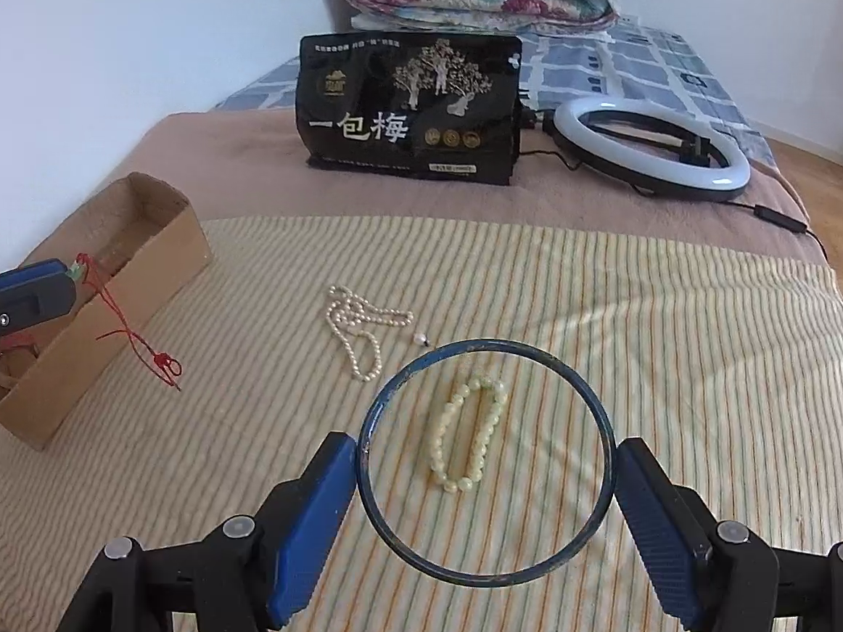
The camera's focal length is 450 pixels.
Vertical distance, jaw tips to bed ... 11.7 cm
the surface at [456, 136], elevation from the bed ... 4.8 cm
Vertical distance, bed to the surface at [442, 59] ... 11.8 cm
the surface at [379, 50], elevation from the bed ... 12.5 cm
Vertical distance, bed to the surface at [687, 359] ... 0.0 cm
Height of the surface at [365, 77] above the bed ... 9.8 cm
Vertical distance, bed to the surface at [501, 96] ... 8.8 cm
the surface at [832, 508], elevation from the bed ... 0.0 cm
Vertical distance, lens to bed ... 23.9 cm
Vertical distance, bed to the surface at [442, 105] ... 7.3 cm
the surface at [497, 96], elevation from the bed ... 8.7 cm
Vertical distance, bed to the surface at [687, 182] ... 2.5 cm
